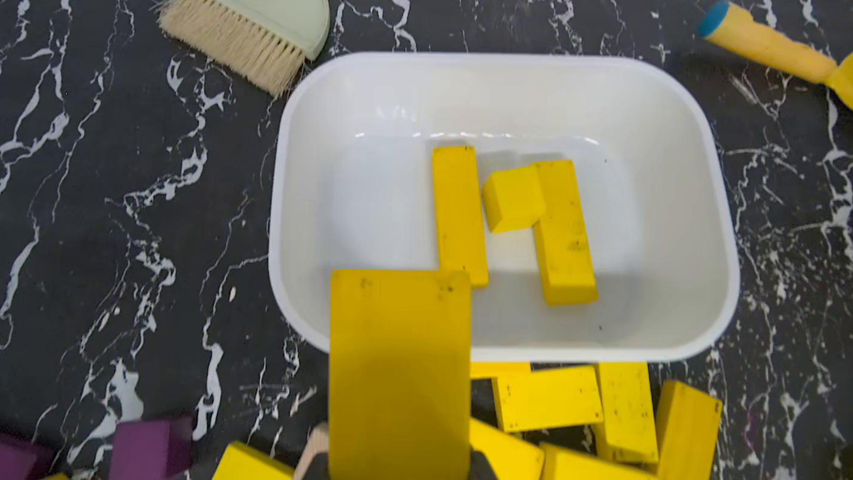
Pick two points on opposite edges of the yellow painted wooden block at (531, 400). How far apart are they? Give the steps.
Actual size ≈ 6.2 cm
Endpoints: (495, 404), (599, 393)
Size in the image = √((599 - 495)² + (404 - 393)²) = 105 px
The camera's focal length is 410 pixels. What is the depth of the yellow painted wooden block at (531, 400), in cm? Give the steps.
Distance from the camera = focal length × actual size / size in the image = 410 × 6.2 / 105 = 24.2 cm
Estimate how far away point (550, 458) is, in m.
0.224
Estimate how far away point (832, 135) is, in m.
0.302
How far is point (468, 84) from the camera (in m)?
0.249
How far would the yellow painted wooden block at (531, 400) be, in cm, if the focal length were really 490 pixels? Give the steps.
Distance from the camera = focal length × actual size / size in the image = 490 × 6.2 / 105 = 28.9 cm
